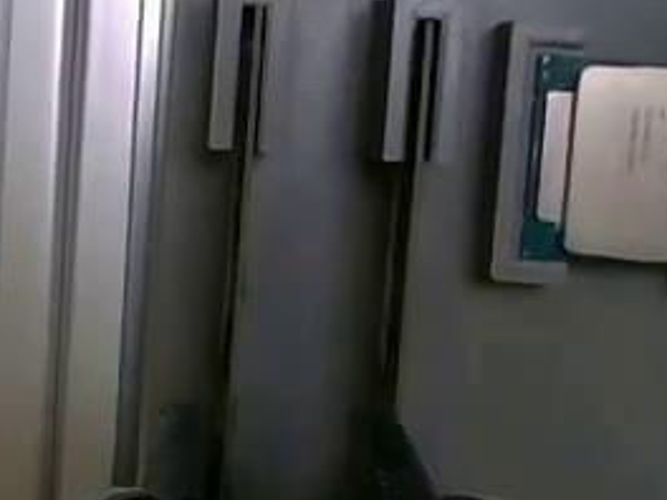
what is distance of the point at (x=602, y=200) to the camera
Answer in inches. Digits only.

9.0

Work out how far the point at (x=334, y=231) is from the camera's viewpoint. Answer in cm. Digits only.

23.3

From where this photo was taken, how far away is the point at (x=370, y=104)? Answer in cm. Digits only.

22.8

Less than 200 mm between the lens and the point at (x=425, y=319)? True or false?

False

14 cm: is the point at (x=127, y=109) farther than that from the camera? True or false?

True

